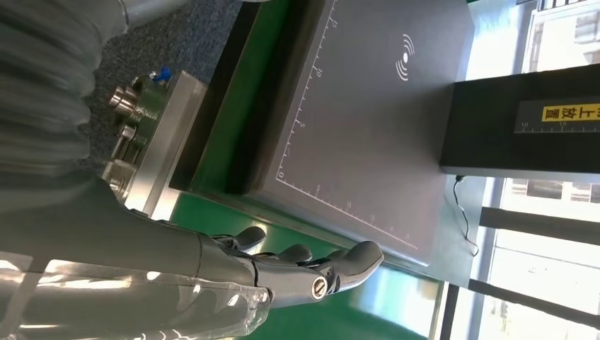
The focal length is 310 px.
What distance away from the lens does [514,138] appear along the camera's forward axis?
15.95 inches

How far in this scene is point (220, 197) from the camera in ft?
0.766

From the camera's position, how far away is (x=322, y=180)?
0.265 meters

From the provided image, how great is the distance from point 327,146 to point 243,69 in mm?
95

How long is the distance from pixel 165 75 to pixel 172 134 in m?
0.056

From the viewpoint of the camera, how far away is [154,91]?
26.7cm

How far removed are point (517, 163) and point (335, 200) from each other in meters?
0.279

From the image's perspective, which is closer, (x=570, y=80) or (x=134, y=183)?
(x=134, y=183)

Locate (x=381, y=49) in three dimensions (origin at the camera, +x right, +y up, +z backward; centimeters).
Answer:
(8.6, 13.0, -31.9)

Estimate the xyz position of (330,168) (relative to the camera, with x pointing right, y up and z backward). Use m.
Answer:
(0.028, 0.005, -0.271)

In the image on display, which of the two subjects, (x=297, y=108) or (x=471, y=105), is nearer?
(x=297, y=108)

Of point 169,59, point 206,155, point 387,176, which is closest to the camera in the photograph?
point 206,155

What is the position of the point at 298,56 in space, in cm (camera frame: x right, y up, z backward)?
(0.0, 9.5, -24.4)

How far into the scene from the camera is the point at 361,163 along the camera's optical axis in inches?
12.02

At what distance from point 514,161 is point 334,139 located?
28.0 cm

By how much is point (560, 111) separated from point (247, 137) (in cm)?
40.3

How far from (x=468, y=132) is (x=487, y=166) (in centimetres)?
6.1

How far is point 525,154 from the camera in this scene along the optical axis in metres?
0.390

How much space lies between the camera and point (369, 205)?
0.321m

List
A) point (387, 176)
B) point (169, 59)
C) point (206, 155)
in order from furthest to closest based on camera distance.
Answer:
point (169, 59), point (387, 176), point (206, 155)

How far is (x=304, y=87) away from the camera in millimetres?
242

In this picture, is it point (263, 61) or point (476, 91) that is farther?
point (476, 91)

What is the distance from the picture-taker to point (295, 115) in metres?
0.236
